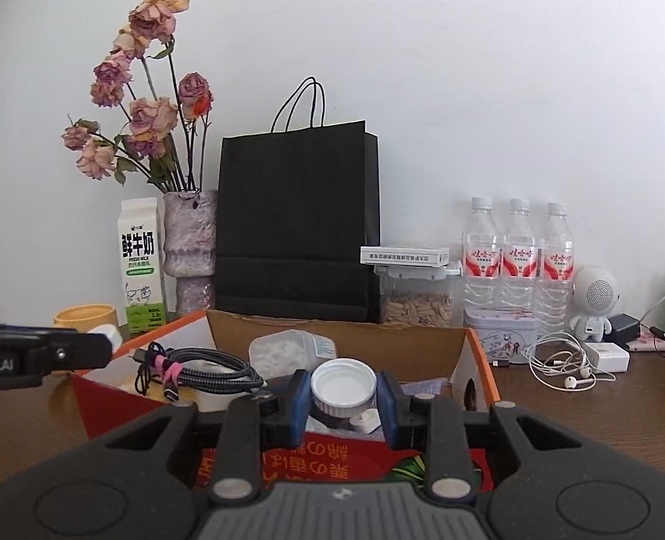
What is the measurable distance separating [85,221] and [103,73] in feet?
1.752

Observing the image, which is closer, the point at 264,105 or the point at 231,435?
the point at 231,435

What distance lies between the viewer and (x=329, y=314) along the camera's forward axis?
0.547 metres

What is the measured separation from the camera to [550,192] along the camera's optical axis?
533 mm

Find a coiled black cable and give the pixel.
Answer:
[202,376]

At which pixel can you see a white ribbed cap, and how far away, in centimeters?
(343, 378), 13.2 centimeters

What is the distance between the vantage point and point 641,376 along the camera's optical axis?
36.2 centimetres

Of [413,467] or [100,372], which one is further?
[100,372]

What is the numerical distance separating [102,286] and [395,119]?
81.5 cm

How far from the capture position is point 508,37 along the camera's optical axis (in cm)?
51.4

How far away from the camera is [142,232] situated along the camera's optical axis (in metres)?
0.581

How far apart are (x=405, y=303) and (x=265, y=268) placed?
22.2cm

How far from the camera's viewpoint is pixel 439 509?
0.157ft

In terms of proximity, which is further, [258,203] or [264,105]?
[264,105]

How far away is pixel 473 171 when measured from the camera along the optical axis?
0.569 meters

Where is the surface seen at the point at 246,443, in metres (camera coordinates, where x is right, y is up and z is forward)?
(-0.018, -0.035, 0.069)

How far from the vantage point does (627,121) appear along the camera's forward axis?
1.532ft

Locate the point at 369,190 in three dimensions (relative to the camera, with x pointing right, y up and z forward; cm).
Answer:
(5.3, 11.4, 52.2)

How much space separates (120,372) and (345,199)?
0.364m
